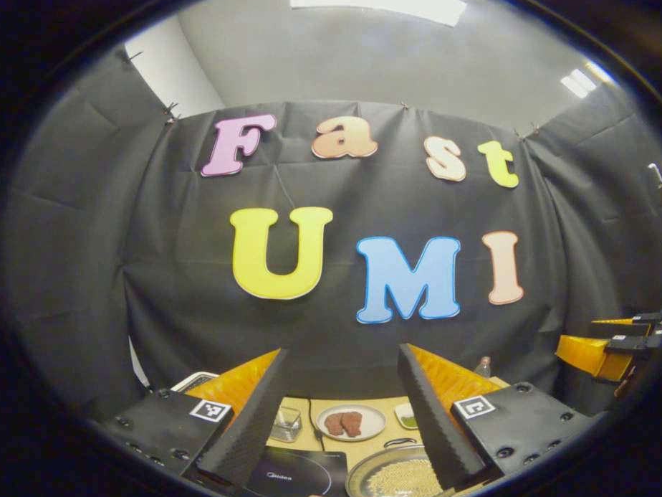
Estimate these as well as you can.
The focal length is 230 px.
camera depth of the spot at pixel <330, 270>	71.5cm
the spot at pixel <435, 330> depth from viewpoint	66.5cm
the spot at pixel <515, 228> observed depth	73.0cm
